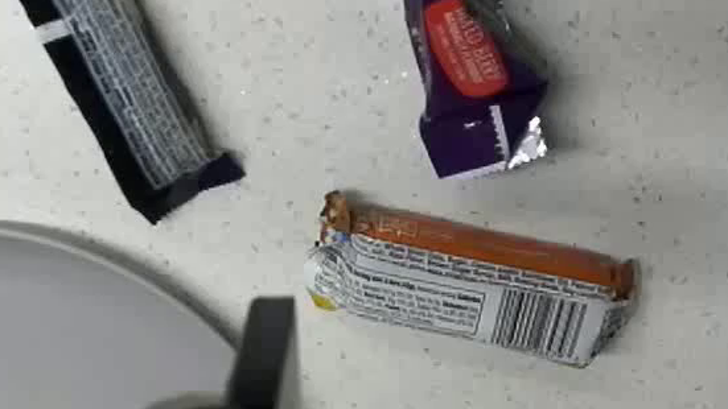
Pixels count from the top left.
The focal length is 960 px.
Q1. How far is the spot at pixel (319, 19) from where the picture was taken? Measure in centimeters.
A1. The camera is 34.8 centimeters from the spot at pixel (319, 19).

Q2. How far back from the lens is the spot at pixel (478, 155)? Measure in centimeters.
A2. Close to 33.5 centimeters.

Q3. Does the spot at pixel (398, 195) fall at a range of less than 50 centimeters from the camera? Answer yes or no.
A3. yes

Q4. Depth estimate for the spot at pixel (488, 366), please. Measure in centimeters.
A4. About 40.2 centimeters.

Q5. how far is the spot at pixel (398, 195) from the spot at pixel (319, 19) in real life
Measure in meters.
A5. 0.075 meters or so.

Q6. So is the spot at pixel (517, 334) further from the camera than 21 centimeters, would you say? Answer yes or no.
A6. yes

